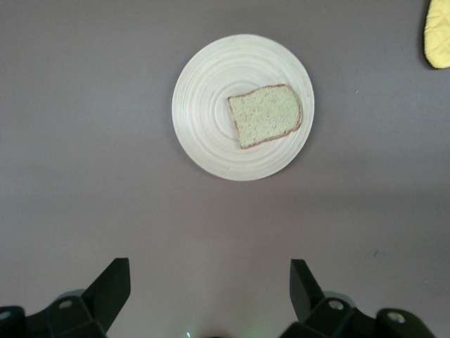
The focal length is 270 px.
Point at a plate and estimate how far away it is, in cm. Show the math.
Location: (236, 65)
Edge pixels: (243, 34), (243, 180)
Size in pixels = 180 - 34 = 146 px
Real size ≈ 30.6 cm
Depth = focal length × real size / size in pixels = 270 × 30.6 / 146 = 56.6 cm
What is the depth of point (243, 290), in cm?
68.4
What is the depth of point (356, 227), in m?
0.636
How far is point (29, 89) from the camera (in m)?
0.644
